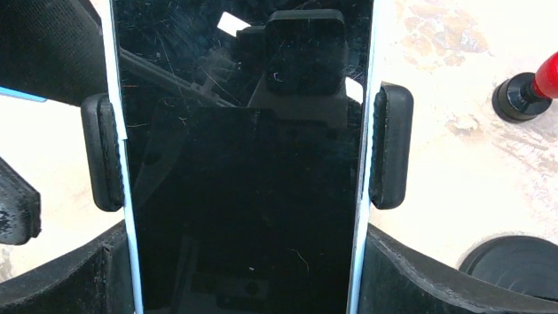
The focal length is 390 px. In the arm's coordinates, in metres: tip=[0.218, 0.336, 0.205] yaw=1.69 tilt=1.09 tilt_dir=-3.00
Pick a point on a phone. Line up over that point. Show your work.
Phone: pixel (240, 40)
Going straight down, the gripper lands at: (245, 223)
Offset right in the picture ≈ 0.003 m
Offset up in the picture ≈ 0.044 m
Picture right, in the arm's axes = (cos(yaw), sin(yaw)) = (cos(1.69), sin(1.69)) = (-0.119, 0.993)
Picture up, in the arm's axes = (-sin(yaw), cos(yaw)) = (-0.993, -0.119)
Move = offset right × picture right + offset up × picture up = 0.003 × (-0.119, 0.993) + 0.044 × (-0.993, -0.119) = (-0.044, -0.002) m
Goal = tip + move = (0.218, 0.336) + (-0.044, -0.002) = (0.174, 0.334) m
Distance to move = √((-0.044)² + (-0.002)²) = 0.044 m
Lined up before the move (within 0.02 m)? 0.044 ≥ 0.02, so no
